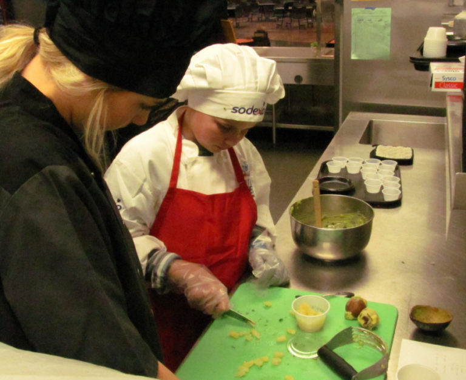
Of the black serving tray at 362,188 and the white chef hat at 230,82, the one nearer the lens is the white chef hat.
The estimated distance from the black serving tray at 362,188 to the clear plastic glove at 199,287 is 3 feet.
